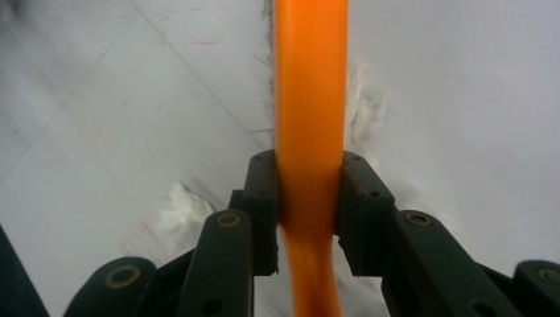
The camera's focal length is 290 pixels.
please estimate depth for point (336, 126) Depth: 90 mm.
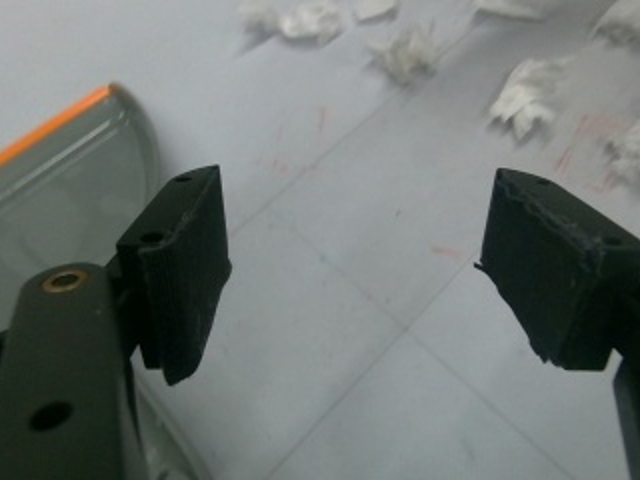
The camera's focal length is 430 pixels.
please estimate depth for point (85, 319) Depth: 68 mm.
